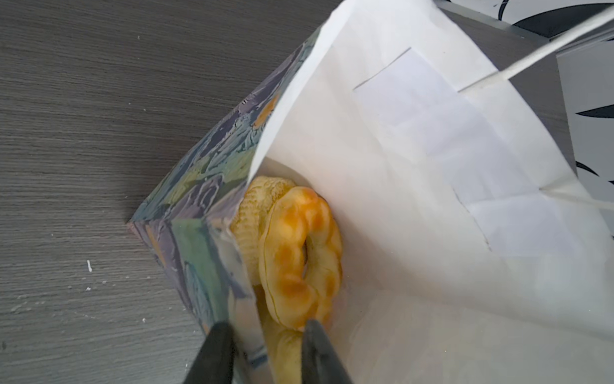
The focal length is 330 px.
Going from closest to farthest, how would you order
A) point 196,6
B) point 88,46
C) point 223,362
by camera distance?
1. point 223,362
2. point 88,46
3. point 196,6

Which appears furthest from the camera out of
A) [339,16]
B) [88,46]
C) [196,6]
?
[196,6]

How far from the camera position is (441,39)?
0.141m

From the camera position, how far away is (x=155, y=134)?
1.008 ft

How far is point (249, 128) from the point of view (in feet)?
0.367

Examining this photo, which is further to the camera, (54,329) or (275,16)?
(275,16)

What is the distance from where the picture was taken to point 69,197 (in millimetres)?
264

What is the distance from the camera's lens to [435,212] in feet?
0.673

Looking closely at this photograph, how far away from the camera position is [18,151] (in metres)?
0.245

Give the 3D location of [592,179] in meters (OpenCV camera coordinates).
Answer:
(0.534, -0.029, 0.728)

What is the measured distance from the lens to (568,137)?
2.375 ft

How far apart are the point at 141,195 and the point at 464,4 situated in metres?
0.588

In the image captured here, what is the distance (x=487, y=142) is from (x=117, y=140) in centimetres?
28.7

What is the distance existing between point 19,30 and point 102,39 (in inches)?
2.66

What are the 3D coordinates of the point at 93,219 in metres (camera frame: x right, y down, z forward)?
(-0.190, 0.023, 0.274)

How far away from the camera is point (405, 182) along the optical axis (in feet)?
0.666

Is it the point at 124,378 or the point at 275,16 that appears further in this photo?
the point at 275,16

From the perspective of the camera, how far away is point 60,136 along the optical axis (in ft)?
0.860

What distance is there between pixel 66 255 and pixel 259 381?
10.15 inches

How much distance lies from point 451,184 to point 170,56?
0.284 m

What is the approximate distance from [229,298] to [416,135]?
0.423 ft

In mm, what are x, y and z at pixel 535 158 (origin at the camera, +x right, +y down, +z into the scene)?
(98, -15, 163)

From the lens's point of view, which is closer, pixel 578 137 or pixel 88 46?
pixel 88 46
